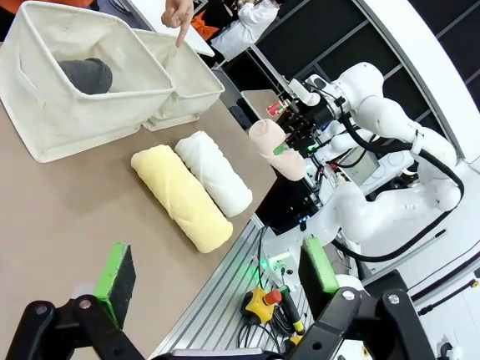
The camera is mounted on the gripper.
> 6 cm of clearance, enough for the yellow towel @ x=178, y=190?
No
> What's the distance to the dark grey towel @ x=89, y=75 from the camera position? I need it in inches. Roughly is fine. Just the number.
20
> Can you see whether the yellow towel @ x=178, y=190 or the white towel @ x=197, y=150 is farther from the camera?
white towel
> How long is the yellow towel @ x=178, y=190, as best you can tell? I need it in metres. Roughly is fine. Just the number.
0.21
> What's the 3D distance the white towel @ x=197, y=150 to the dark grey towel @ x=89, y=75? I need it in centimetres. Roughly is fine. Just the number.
28
